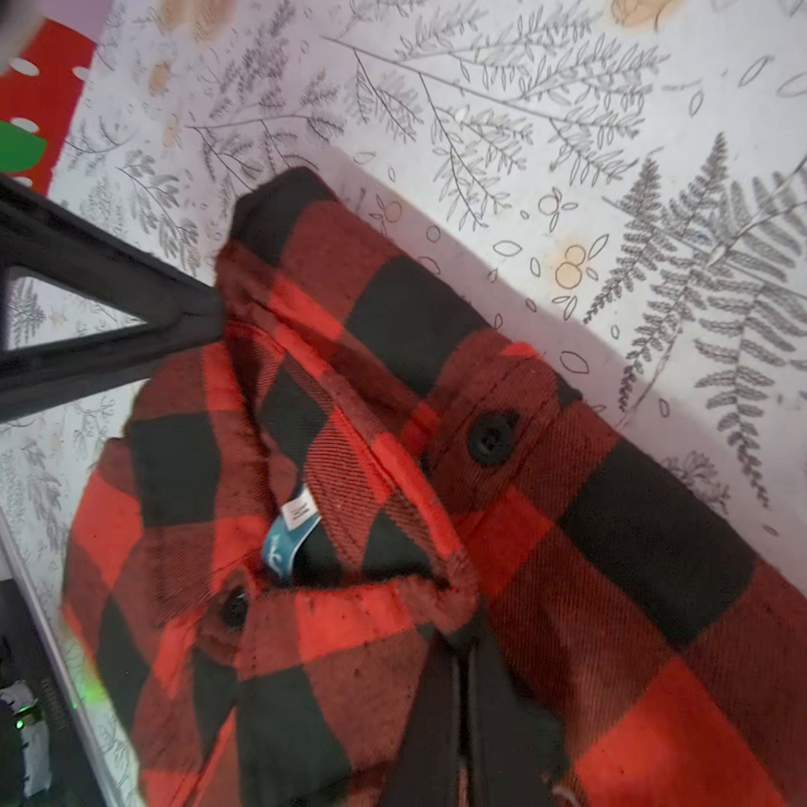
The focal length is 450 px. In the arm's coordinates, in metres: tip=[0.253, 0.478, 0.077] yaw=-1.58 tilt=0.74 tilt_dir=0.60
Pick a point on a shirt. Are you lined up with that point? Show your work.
Shirt: at (497, 514)
Going straight down, the gripper lands at: (503, 616)
Error right in the image ≈ -0.001 m
Error up in the image ≈ 0.024 m
Image right, in the arm's axes = (cos(yaw), sin(yaw)) = (cos(-1.58), sin(-1.58)) = (-0.009, -1.000)
Image up, in the arm's axes = (-sin(yaw), cos(yaw)) = (1.000, -0.009)
Move = error right × image right + error up × image up = -0.001 × (-0.009, -1.000) + 0.024 × (1.000, -0.009) = (0.024, 0.001) m
New position = tip + move = (0.253, 0.478) + (0.024, 0.001) = (0.277, 0.479) m
Distance to move = √(0.024² + 0.001²) = 0.024 m
Lined up (within 0.02 m)? 0.024 ≥ 0.02, so no
